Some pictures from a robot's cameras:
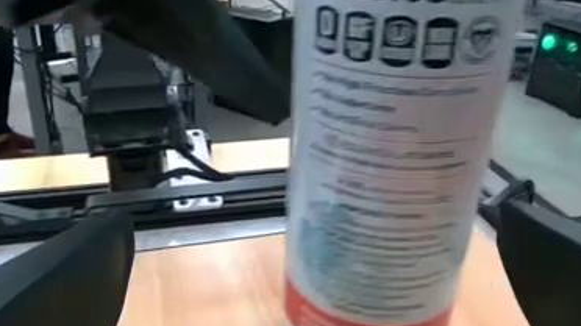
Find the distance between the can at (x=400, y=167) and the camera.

129mm.

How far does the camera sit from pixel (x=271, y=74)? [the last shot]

168mm.

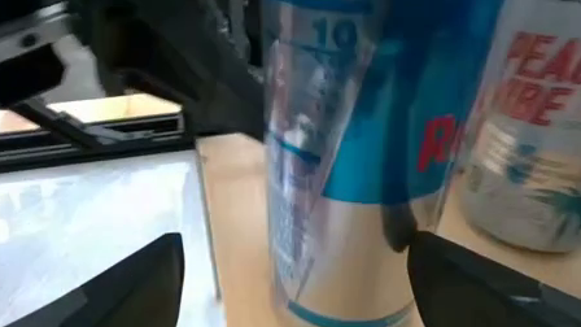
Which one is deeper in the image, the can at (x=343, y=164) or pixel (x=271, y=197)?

Pixel (x=271, y=197).

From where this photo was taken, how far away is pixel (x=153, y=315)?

77mm.

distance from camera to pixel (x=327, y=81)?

87mm.

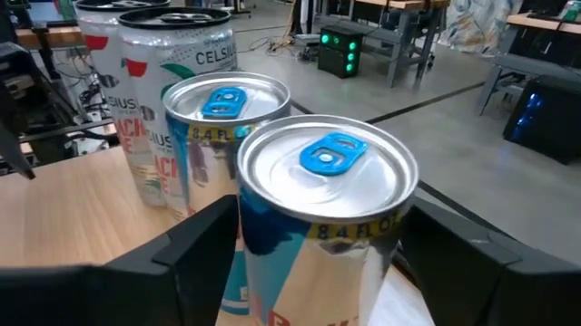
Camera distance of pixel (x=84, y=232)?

234mm.

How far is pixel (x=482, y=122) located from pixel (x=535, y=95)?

480mm.

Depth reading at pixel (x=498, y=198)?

1765mm.

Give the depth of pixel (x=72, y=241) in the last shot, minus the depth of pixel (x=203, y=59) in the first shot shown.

57mm.

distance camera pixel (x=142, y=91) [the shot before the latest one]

161mm.

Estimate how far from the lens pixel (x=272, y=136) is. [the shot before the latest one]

106mm.

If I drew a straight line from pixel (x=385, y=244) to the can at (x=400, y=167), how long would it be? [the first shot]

24mm.

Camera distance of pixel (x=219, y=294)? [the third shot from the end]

228mm.

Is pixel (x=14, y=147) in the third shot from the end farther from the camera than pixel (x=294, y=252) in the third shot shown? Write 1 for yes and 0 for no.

1

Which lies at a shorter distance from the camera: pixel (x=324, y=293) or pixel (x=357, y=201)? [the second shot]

Pixel (x=357, y=201).

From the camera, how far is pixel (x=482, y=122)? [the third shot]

2571mm.

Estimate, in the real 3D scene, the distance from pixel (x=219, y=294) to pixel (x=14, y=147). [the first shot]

2218mm.

